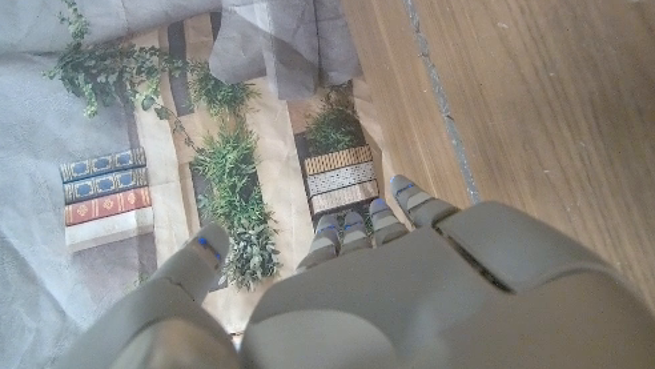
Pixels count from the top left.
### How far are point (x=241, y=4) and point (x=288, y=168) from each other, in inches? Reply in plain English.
12.4 in or so.

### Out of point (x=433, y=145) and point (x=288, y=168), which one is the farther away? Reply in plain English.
Farther: point (x=288, y=168)

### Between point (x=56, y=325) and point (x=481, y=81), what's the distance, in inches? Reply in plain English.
Around 26.2 in.

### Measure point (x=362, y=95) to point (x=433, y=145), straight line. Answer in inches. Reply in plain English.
About 9.7 in, straight-line.

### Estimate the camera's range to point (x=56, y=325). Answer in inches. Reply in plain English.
19.5 in from the camera.

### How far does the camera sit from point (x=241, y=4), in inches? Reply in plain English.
Maybe 22.5 in.

